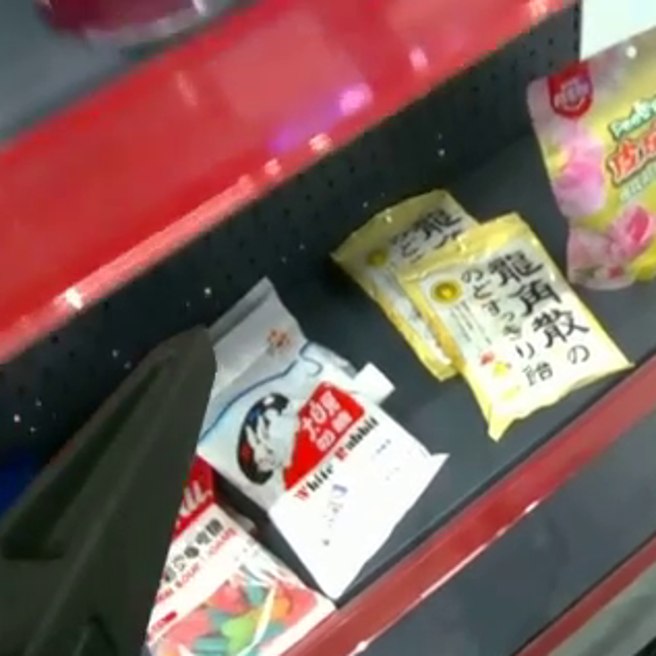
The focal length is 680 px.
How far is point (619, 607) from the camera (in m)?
0.932
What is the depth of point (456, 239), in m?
0.638
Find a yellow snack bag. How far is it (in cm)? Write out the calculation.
Position in the image: (524, 340)
Endpoints: (450, 355), (568, 286)
Apparent size = √((568 - 450)² + (355 - 286)²) = 137 px
Real size ≈ 12.2 cm
Depth = focal length × real size / apparent size = 680 × 12.2 / 137 = 60.6 cm
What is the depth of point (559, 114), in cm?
49.4
